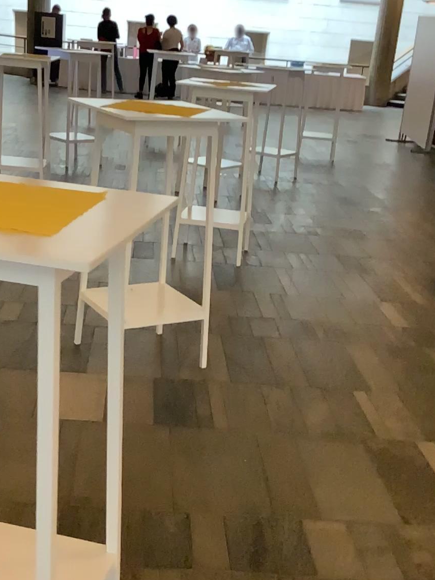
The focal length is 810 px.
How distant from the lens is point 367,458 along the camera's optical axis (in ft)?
10.5

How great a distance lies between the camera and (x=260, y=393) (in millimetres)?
3652

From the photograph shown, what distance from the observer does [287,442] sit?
10.6 feet

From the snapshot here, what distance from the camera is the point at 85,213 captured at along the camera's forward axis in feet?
5.02

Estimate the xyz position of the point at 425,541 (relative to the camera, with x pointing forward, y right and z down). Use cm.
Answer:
(269, 68, 82)

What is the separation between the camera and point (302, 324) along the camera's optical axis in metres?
4.53

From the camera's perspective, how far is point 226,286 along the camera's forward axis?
4983 mm

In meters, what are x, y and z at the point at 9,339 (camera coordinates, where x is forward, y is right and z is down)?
(4.02, -1.04, 0.25)

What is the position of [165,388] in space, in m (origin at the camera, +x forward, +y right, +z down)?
(3.55, -0.23, 0.44)

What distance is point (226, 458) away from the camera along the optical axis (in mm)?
3070

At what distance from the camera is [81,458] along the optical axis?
2.88 metres

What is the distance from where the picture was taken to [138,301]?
3858mm
